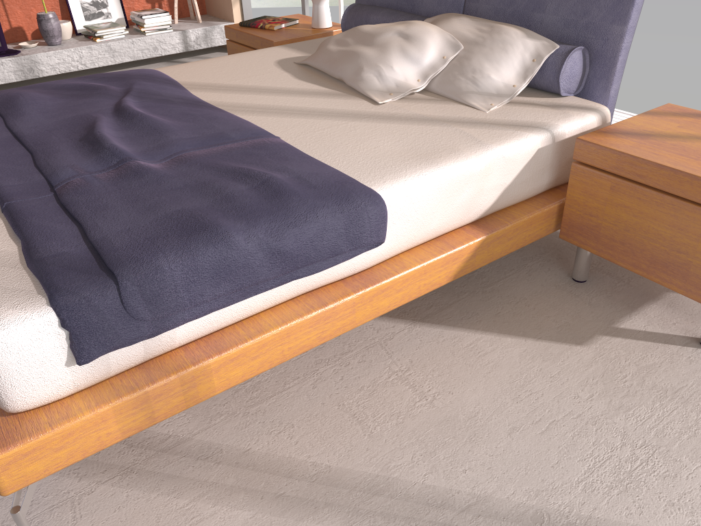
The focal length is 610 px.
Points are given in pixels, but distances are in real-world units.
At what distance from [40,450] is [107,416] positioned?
0.50 feet

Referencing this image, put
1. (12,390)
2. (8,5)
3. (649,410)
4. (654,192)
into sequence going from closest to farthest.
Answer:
(12,390) < (649,410) < (654,192) < (8,5)

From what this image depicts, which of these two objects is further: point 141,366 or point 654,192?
point 654,192

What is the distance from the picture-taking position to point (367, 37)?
8.69 ft

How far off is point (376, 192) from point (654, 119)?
1.12 metres

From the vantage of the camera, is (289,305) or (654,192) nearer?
(289,305)

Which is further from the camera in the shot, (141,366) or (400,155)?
(400,155)

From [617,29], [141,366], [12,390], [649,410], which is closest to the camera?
[12,390]

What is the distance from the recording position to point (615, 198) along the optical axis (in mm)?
1985

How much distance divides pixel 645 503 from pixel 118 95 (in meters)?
2.33

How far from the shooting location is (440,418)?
1743mm

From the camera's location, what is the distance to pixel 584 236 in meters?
2.14

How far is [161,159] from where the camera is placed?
189cm

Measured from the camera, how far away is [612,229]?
2.03 meters

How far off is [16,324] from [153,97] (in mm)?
1422

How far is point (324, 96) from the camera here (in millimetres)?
2488

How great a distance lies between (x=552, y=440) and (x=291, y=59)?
7.26ft

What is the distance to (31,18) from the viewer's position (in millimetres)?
5041

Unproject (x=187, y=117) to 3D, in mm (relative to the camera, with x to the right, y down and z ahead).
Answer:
(-600, -537, 2241)

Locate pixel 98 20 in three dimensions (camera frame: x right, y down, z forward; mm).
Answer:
(-2186, -2097, 5260)

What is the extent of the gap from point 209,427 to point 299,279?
1.66 feet

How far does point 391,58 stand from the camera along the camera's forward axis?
2498 millimetres

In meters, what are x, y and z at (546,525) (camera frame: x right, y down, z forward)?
(0.47, 0.62, 1.44)
